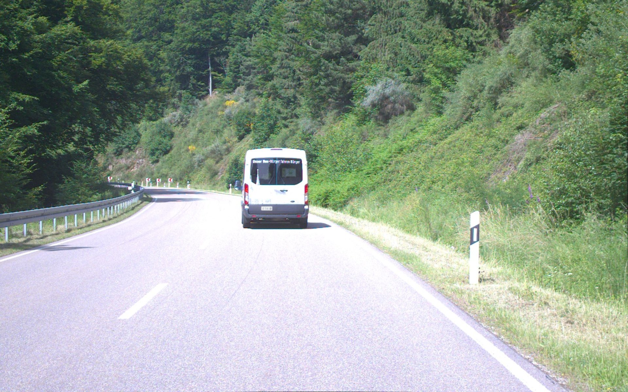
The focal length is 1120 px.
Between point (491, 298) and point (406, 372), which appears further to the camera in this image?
point (491, 298)

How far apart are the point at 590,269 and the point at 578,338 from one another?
8030 mm

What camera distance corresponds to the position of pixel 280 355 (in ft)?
32.0

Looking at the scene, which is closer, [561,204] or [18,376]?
[18,376]

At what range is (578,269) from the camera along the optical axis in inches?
698

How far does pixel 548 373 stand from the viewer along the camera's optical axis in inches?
349

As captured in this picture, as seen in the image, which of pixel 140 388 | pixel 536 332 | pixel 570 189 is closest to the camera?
pixel 140 388

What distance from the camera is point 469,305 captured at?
543 inches

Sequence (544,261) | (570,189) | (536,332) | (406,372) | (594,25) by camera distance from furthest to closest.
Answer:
(594,25) > (570,189) > (544,261) > (536,332) > (406,372)

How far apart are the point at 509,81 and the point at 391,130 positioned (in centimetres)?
2376

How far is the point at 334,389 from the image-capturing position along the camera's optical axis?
26.9ft

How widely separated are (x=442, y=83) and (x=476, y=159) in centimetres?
2174

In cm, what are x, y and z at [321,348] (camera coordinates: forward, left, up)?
(1013, -8, -141)

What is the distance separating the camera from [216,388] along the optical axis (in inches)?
321

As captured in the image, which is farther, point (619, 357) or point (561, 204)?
point (561, 204)

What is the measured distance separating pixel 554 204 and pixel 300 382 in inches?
600

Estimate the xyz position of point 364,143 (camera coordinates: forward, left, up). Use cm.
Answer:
(7052, -333, 304)

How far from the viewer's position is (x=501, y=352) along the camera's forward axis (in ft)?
32.7

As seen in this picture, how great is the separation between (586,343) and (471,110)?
143 feet

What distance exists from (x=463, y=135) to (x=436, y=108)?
15464 millimetres

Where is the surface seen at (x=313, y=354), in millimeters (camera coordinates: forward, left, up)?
(9739, -11, -1408)

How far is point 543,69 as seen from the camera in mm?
49411

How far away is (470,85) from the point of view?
185ft
